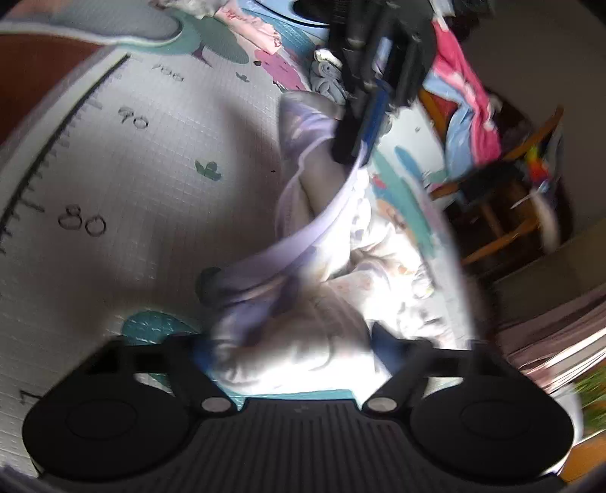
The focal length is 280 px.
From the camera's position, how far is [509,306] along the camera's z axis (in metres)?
1.11

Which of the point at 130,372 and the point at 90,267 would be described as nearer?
the point at 130,372

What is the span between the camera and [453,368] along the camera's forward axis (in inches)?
2.72

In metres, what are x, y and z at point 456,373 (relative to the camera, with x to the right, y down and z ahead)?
(0.046, 0.034, 0.068)

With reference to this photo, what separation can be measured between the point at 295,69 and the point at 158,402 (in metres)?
0.67

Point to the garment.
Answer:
(341, 303)

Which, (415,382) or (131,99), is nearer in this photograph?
(415,382)

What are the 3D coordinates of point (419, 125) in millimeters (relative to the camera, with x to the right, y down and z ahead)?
(453, -487, 903)

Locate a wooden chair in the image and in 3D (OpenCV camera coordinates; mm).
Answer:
(503, 212), at (895, -192, 977)

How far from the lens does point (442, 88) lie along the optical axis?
0.74 meters

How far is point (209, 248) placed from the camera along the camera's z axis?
17.8cm

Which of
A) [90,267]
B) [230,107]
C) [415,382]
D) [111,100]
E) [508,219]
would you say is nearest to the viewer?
[415,382]

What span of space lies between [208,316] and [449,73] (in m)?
0.98

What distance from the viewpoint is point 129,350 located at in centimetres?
7.2

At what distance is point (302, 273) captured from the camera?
0.12 m

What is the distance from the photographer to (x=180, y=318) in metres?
0.14

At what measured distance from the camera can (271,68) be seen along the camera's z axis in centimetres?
43.6

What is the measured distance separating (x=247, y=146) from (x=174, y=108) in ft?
0.27

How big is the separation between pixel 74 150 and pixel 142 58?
153mm
